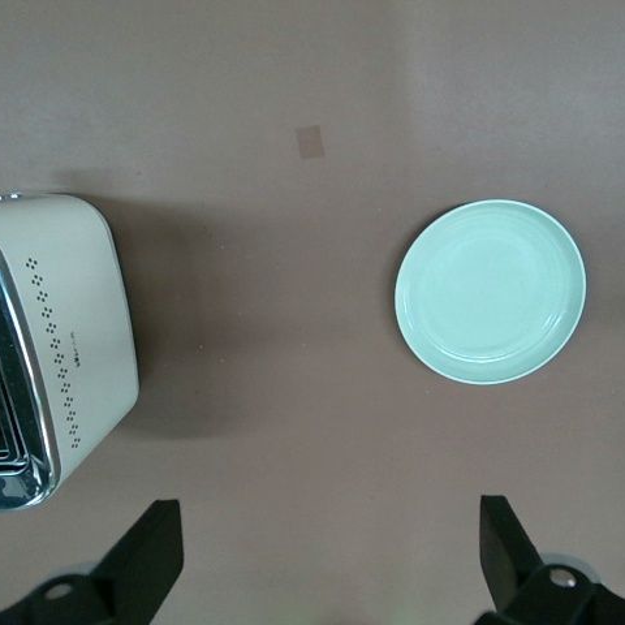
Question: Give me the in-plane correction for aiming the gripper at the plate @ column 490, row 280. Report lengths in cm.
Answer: right by 14.2 centimeters and up by 6.9 centimeters

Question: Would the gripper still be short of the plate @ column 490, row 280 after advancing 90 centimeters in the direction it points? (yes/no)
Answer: no

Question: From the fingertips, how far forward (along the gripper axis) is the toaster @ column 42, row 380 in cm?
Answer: 22.7 centimeters

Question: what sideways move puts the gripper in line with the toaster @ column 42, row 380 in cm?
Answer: left by 24.3 centimeters

